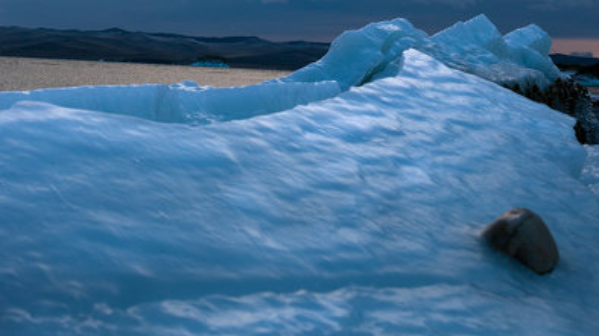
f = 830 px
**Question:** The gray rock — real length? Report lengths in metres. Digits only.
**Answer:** 0.20

